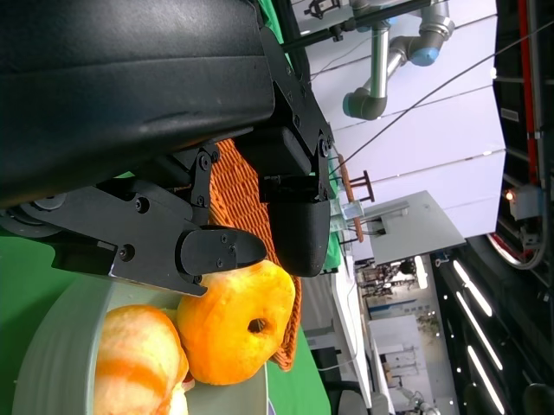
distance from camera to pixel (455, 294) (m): 5.08
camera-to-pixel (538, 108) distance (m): 3.28
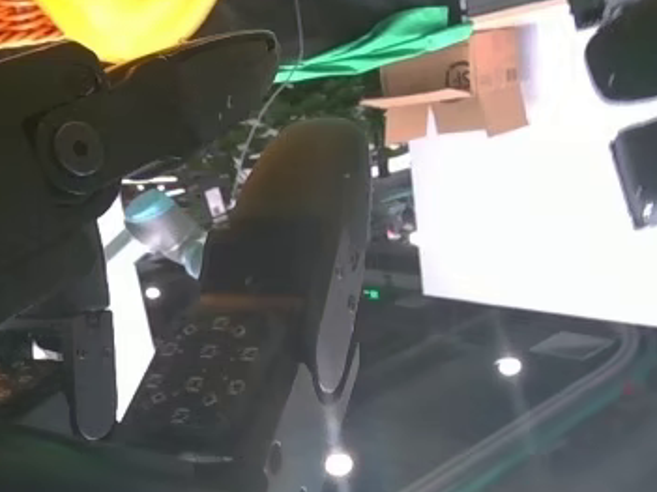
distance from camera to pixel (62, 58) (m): 0.09
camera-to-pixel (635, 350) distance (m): 4.60
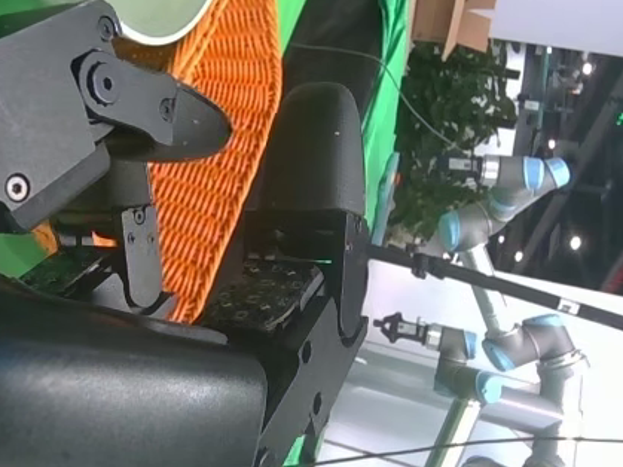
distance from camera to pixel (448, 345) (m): 1.51
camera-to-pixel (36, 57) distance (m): 0.10
